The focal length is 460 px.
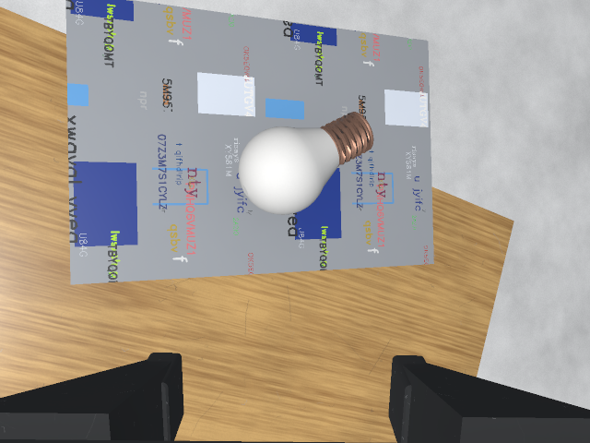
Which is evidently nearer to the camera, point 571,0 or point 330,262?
point 330,262

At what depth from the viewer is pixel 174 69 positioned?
0.27 m

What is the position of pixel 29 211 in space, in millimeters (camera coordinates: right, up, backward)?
(-147, 5, -254)

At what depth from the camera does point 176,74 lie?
0.871ft

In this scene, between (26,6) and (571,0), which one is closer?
(26,6)

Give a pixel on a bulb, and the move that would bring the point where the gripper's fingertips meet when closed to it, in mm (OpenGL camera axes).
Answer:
[299,161], offset (4, 76, -111)

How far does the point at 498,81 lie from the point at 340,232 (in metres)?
0.19

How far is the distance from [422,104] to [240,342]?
0.668 ft

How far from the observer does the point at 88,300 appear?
264 mm

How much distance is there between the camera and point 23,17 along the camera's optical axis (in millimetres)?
255

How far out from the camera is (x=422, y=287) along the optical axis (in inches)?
13.37

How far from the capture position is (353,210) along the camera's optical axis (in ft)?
0.99

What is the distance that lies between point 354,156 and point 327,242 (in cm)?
5.8

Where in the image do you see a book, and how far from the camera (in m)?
[194, 124], 0.268 m

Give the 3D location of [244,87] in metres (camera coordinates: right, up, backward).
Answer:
(-0.030, 0.081, -0.279)

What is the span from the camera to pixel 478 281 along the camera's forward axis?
357 millimetres

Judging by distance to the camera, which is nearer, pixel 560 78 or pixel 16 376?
pixel 16 376

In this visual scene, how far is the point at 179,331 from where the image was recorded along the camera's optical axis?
0.28 metres

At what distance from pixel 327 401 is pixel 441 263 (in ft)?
0.43
